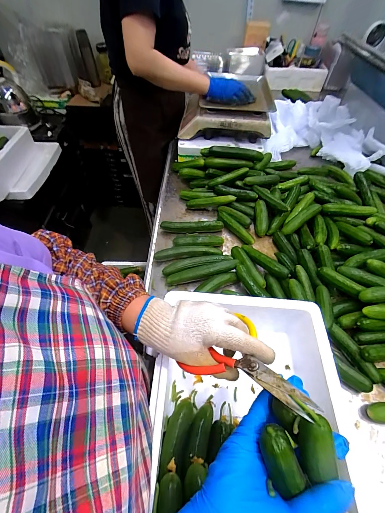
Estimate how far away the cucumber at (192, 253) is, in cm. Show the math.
Edges: (153, 257), (219, 249)
True span ≈ 16.7 cm
Span in the image = √((219 − 153)² + (257 − 249)²) = 66 px
Focal length ≈ 240 px
Distance from the camera = focal length × true span / span in the image = 240 × 16.7 / 66 = 60.7 cm
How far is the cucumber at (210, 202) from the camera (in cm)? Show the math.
Edges: (185, 205), (235, 200)
True span ≈ 14.6 cm
Span in the image = √((235 − 185)² + (205 − 200)²) = 50 px
Distance from the camera = focal length × true span / span in the image = 240 × 14.6 / 50 = 70.1 cm
